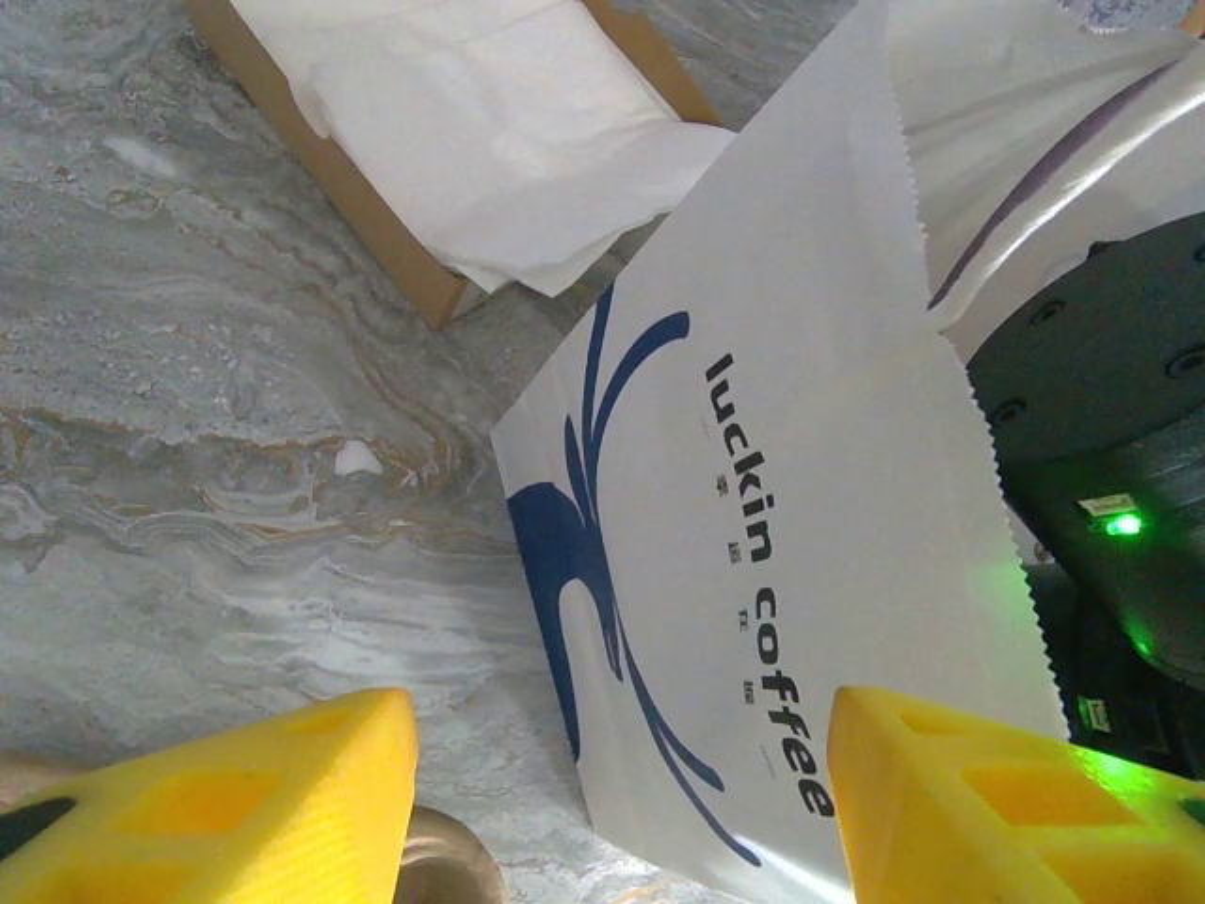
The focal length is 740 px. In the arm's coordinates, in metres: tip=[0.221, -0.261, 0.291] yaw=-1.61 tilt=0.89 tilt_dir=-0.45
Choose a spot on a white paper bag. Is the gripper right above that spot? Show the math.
White paper bag: pixel (780, 573)
Going straight down, the gripper lands at: (347, 722)
Gap right in the picture ≈ 0.068 m
Gap up in the picture ≈ 0.035 m
Picture right, in the arm's axes = (cos(yaw), sin(yaw)) = (cos(-1.61), sin(-1.61)) = (-0.039, -0.999)
Picture up, in the arm's axes = (-sin(yaw), cos(yaw)) = (0.999, -0.039)
Move = gap right × picture right + gap up × picture up = 0.068 × (-0.039, -0.999) + 0.035 × (0.999, -0.039) = (0.032, -0.069) m
New position = tip + move = (0.221, -0.261) + (0.032, -0.069) = (0.253, -0.330) m
Distance to move = √(0.032² + (-0.069)²) = 0.076 m
Lined up (within 0.02 m)? 0.076 ≥ 0.02, so no
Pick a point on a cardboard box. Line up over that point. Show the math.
Cardboard box: pixel (441, 292)
Going straight down, the gripper lands at: (347, 722)
Gap right in the picture ≈ 0.015 m
Gap up in the picture ≈ 0.199 m
Picture right, in the arm's axes = (cos(yaw), sin(yaw)) = (cos(-1.61), sin(-1.61)) = (-0.039, -0.999)
Picture up, in the arm's axes = (-sin(yaw), cos(yaw)) = (0.999, -0.039)
Move = gap right × picture right + gap up × picture up = 0.015 × (-0.039, -0.999) + 0.199 × (0.999, -0.039) = (0.198, -0.023) m
New position = tip + move = (0.221, -0.261) + (0.198, -0.023) = (0.419, -0.284) m
Distance to move = √(0.198² + (-0.023)²) = 0.199 m
Lined up to begin with (within 0.02 m)? 0.199 ≥ 0.02, so no
